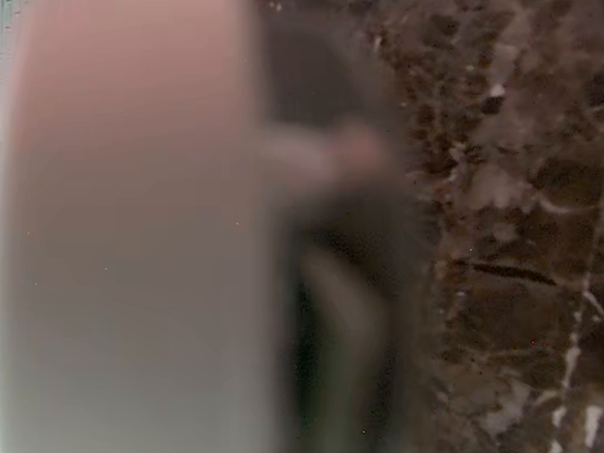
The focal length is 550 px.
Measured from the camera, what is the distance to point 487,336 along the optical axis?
6.08 inches

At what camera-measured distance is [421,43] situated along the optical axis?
157 millimetres

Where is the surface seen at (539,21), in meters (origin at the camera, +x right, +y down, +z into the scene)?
(0.049, -0.043, 0.140)

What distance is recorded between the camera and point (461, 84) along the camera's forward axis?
0.498ft

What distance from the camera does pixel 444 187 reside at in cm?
15.8

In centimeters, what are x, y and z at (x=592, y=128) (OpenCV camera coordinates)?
(5.6, -2.0, 13.7)

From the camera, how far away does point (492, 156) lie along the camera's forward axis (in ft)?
0.490

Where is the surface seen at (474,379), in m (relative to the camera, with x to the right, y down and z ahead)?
(0.039, 0.034, 0.158)

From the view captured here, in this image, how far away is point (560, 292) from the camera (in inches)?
5.66

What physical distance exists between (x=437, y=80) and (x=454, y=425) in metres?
0.082

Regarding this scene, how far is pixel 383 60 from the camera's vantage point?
0.540 feet

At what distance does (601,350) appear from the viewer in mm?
140

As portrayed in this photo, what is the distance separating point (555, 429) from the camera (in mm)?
147
